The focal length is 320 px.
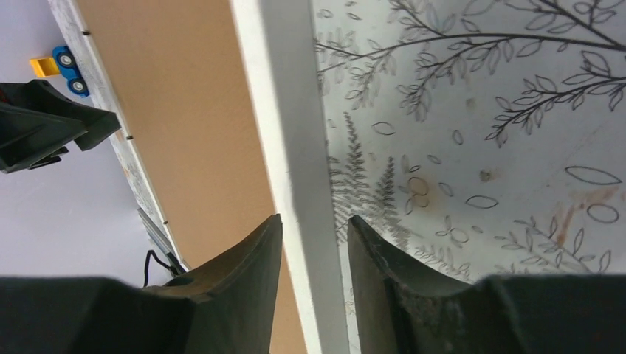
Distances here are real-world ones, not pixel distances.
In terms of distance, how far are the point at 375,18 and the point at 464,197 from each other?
0.071 meters

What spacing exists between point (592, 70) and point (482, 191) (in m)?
0.046

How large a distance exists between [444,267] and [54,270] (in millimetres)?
931

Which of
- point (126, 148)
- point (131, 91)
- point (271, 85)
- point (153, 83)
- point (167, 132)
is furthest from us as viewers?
point (126, 148)

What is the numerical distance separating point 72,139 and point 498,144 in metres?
0.391

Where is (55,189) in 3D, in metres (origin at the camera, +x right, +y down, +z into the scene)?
(-0.575, 0.020, 0.697)

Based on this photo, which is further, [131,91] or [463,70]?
[131,91]

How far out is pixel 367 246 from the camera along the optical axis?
10.0cm

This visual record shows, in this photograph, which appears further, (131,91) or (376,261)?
(131,91)

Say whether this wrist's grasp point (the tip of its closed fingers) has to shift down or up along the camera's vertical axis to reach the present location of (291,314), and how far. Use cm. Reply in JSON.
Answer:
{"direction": "down", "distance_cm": 8.4}

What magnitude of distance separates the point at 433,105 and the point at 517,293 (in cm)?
8.7

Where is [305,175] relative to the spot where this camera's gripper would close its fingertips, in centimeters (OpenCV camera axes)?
(-0.4, -2.1, 0.6)

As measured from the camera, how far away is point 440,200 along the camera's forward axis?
4.81 inches

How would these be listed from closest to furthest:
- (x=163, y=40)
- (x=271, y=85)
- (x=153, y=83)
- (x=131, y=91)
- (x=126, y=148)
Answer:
1. (x=271, y=85)
2. (x=163, y=40)
3. (x=153, y=83)
4. (x=131, y=91)
5. (x=126, y=148)

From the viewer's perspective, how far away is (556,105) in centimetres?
8.3

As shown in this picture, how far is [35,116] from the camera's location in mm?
320

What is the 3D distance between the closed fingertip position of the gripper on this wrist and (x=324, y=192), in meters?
0.022

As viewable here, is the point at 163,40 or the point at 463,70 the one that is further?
the point at 163,40

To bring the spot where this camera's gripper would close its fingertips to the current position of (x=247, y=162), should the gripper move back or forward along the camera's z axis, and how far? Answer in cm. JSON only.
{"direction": "forward", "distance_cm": 4.7}

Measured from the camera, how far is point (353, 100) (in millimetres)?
134

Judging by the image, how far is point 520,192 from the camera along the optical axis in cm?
9.9

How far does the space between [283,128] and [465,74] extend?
7.5 centimetres

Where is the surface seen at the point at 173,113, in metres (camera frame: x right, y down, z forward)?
(-0.115, -0.054, 0.256)

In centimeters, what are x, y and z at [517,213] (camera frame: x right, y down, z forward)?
(6.5, 1.1, 10.2)

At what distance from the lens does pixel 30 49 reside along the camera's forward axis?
0.594m

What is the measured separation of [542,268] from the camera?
0.339 ft

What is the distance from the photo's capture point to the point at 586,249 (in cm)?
9.2
